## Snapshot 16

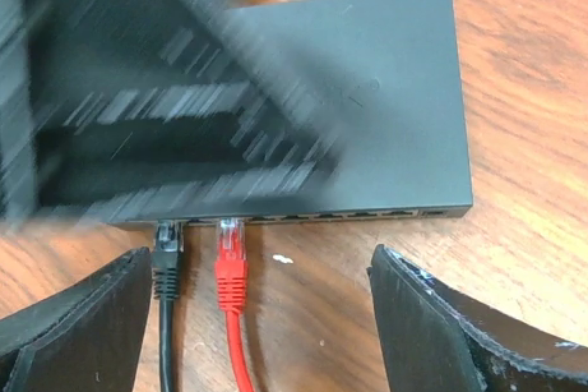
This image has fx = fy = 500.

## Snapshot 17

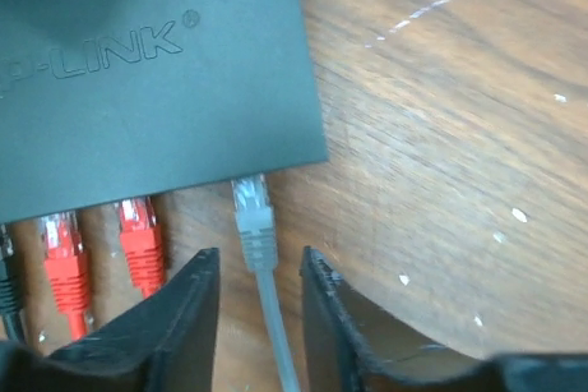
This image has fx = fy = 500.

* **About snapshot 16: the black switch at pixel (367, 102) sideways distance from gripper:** right: 4.6 centimetres
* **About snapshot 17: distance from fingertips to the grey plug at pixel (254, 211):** 2.7 centimetres
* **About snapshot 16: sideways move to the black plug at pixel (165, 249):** left: 4.2 centimetres
